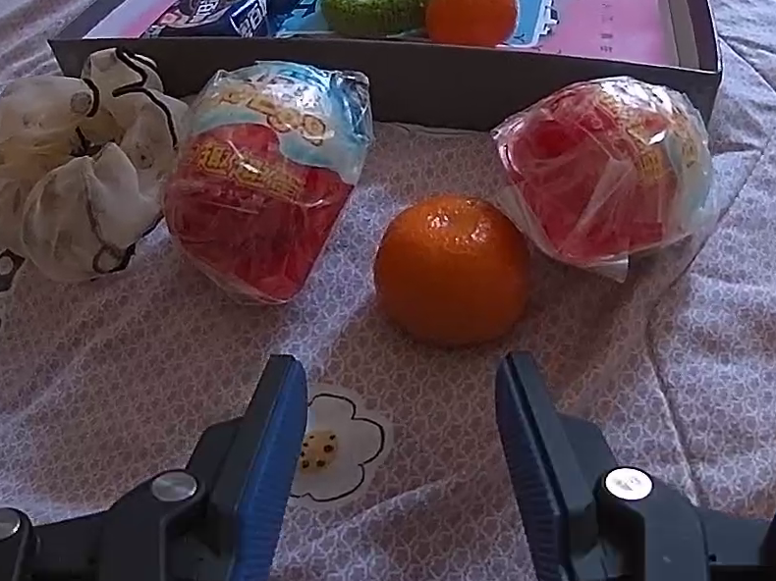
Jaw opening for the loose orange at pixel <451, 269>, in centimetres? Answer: Approximately 4.0 centimetres.
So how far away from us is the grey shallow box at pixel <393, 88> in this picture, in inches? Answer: Approximately 8.6 inches.
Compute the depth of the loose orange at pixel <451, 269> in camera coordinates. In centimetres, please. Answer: Approximately 14.3 centimetres.
